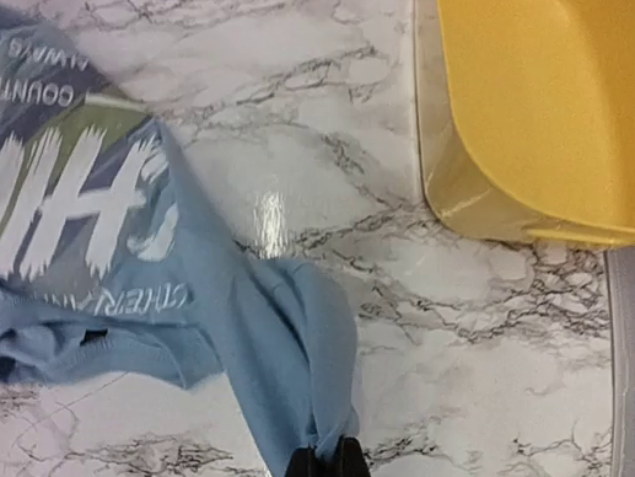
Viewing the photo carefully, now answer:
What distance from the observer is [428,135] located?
274mm

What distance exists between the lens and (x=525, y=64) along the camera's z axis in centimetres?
33.1

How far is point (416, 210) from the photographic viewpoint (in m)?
0.302

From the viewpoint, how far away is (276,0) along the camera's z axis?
1.144 feet

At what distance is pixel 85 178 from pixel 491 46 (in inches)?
14.10

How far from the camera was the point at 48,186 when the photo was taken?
0.277 meters

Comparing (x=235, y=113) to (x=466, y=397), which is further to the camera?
(x=235, y=113)

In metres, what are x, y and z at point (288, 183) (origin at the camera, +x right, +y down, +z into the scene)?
(-0.021, -0.040, 0.305)

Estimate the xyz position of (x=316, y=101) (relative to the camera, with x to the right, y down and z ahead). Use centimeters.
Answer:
(-0.1, -10.8, 32.2)

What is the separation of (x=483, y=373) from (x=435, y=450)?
64 millimetres

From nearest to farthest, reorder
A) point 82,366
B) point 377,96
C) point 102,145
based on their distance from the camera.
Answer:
point 82,366 → point 102,145 → point 377,96

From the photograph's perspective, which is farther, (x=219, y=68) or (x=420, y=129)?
(x=219, y=68)

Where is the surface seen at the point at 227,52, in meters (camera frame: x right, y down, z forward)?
(-0.076, -0.160, 0.334)

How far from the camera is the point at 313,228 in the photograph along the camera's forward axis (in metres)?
0.298

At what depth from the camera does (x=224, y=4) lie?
13.72 inches

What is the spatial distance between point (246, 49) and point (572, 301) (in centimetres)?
33.6

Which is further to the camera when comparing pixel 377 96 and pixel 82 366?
pixel 377 96

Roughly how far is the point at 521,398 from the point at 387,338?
0.113 meters

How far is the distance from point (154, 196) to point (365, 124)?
16.5cm

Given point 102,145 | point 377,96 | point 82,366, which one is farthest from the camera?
point 377,96

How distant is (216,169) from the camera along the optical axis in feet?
1.010

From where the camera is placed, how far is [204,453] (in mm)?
259

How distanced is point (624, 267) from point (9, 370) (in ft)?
1.666
